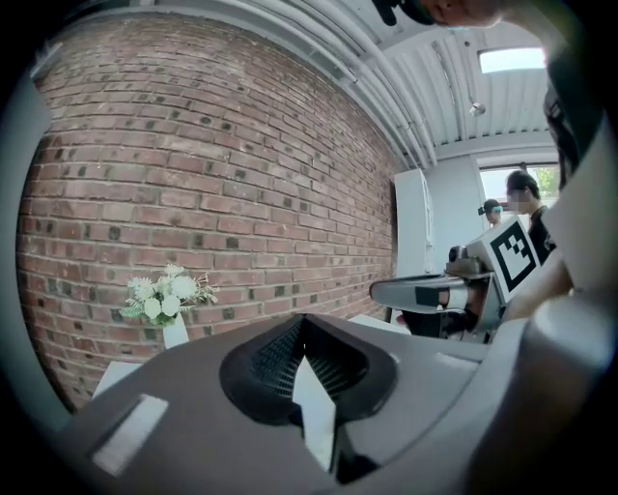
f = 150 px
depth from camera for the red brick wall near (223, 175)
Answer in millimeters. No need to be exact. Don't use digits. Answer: Four hundred ten millimetres.
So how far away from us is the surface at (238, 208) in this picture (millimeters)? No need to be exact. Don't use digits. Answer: Four hundred forty-six millimetres.
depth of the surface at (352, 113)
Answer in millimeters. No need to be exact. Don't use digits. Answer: Nine hundred forty-three millimetres.
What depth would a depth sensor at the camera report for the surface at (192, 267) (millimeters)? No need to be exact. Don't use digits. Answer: Three hundred sixty-one millimetres.
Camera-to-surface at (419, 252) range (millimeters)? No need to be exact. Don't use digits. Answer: One thousand fifty-two millimetres.
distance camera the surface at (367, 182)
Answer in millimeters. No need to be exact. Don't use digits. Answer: Nine hundred ninety-three millimetres.
